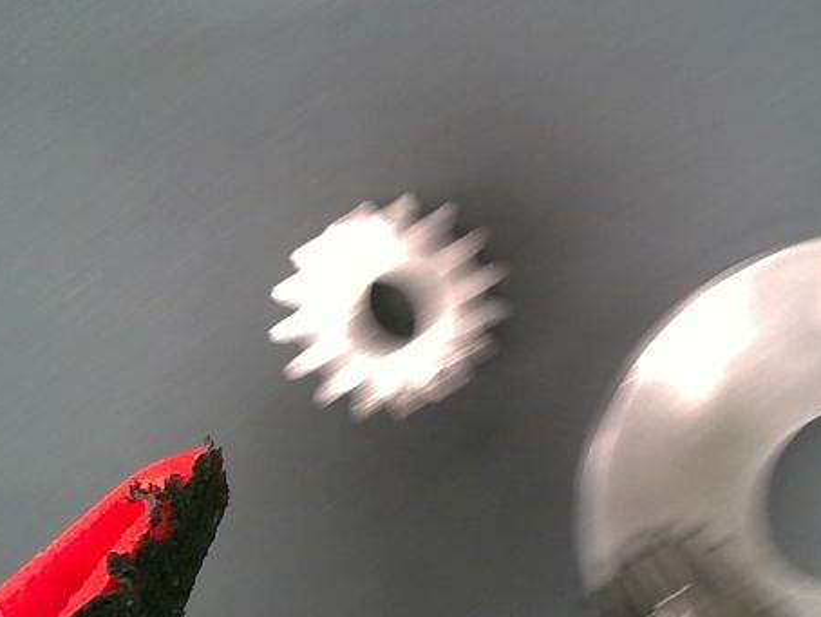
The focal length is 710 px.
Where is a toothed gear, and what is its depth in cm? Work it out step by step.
Pixel: (373, 248)
Edge pixels: (287, 377), (480, 249)
Size in the image = √((480 − 287)² + (377 − 249)²) = 232 px
Real size ≈ 5.4 cm
Depth = focal length × real size / size in the image = 710 × 5.4 / 232 = 16.5 cm
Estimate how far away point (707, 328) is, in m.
0.175
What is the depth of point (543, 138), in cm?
16.5
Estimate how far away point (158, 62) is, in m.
0.150
